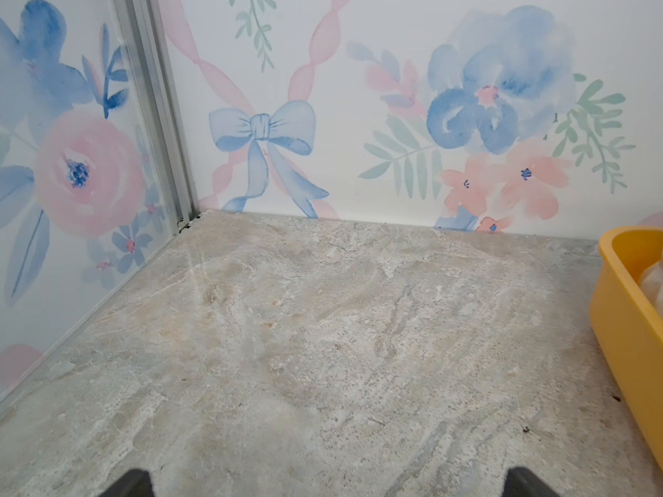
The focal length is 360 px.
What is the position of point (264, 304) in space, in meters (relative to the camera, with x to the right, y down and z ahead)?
(-0.061, 0.049, 0.327)

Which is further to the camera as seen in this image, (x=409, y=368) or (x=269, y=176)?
(x=269, y=176)

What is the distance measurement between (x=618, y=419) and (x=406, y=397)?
13.5cm

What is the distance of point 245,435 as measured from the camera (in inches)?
8.67

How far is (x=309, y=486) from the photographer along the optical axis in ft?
0.637

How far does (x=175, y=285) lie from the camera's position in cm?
35.4

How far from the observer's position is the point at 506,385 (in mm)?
251

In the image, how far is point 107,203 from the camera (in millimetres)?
406

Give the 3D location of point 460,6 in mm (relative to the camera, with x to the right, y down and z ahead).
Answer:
(131, -229, 388)

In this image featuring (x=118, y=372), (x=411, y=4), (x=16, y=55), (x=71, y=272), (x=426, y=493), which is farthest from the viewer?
(x=411, y=4)

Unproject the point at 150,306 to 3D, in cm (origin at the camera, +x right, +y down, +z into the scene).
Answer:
(-16.4, 5.0, 32.9)

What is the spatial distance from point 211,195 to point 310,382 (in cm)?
35.7

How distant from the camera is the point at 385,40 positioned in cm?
41.3

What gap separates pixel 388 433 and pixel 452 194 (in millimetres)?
322

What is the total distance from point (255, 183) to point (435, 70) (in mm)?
258

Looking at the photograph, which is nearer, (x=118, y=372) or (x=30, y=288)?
(x=118, y=372)

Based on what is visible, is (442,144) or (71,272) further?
(442,144)

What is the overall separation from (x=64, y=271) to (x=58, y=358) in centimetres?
11.0

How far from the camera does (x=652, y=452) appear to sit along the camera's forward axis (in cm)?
20.0

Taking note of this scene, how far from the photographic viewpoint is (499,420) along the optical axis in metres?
0.228

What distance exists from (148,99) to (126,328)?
28.0 centimetres

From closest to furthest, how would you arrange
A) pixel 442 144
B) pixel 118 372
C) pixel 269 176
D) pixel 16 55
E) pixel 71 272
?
pixel 118 372
pixel 16 55
pixel 71 272
pixel 442 144
pixel 269 176

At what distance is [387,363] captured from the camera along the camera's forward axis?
269 mm
